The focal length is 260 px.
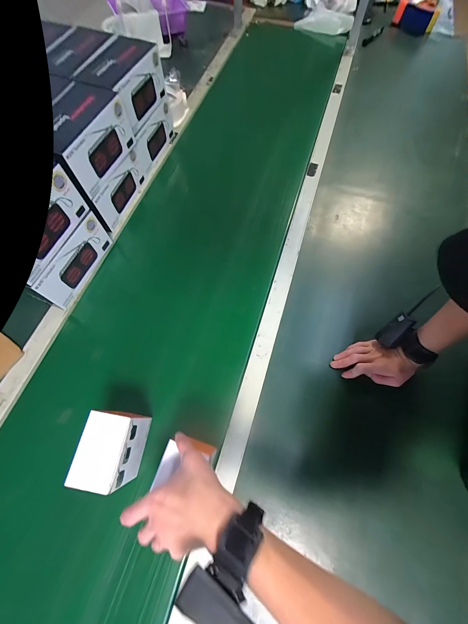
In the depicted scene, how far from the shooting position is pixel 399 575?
38.5cm

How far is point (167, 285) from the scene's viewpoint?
676 mm

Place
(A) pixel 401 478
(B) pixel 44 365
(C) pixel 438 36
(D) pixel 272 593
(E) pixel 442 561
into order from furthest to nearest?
(C) pixel 438 36 > (B) pixel 44 365 > (A) pixel 401 478 > (E) pixel 442 561 > (D) pixel 272 593

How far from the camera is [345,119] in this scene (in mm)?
997

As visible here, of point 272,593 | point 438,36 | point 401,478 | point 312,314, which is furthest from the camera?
point 438,36

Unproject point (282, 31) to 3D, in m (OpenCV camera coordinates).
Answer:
(0.206, -1.194, 1.100)

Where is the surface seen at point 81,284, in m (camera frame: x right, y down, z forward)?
(-0.336, -0.060, 0.570)

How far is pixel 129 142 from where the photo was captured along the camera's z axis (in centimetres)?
59.0

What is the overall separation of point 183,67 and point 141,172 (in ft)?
2.12

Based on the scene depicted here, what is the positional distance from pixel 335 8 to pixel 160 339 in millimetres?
1470

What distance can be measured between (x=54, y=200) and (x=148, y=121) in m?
0.35

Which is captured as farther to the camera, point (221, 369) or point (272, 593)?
point (221, 369)

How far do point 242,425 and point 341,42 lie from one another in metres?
1.50

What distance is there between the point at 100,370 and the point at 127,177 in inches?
18.10

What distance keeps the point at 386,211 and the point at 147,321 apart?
65.7 centimetres

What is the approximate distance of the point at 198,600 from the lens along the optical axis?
0.762ft

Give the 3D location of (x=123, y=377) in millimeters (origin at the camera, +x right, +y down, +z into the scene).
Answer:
(-249, 149, 586)

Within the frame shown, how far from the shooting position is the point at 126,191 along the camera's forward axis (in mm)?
646

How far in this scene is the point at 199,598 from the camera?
0.23 metres

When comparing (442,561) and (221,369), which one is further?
(221,369)

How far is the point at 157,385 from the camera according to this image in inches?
23.46

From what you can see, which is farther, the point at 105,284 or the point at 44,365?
the point at 105,284

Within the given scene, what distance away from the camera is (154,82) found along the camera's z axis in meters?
0.62
